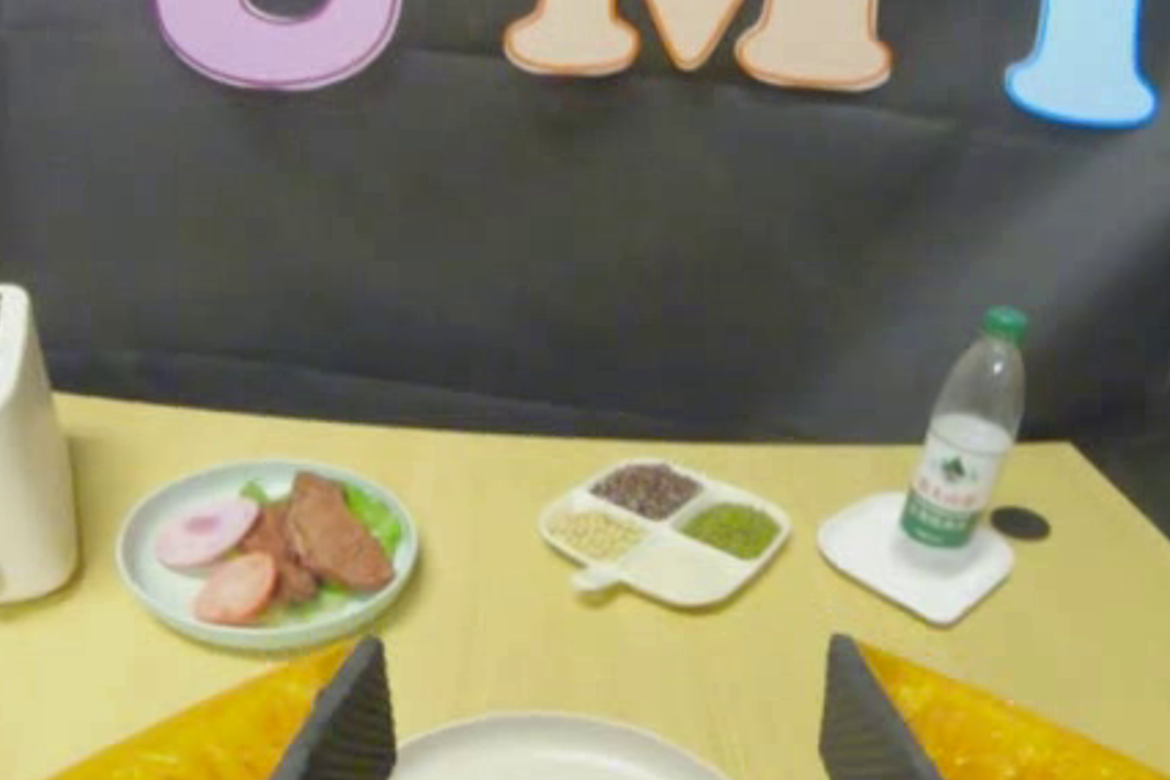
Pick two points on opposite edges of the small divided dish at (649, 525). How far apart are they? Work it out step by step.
True size ≈ 17.7 cm
Edges: (544, 508), (776, 553)
Size in the image = √((776 − 544)² + (553 − 508)²) = 236 px
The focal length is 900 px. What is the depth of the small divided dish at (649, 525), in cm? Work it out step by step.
Depth = focal length × true size / size in the image = 900 × 17.7 / 236 = 67.5 cm
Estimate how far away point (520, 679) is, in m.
0.493
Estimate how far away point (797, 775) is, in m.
0.430
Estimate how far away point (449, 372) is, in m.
0.905
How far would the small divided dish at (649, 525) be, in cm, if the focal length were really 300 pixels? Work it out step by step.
Depth = focal length × true size / size in the image = 300 × 17.7 / 236 = 22.5 cm
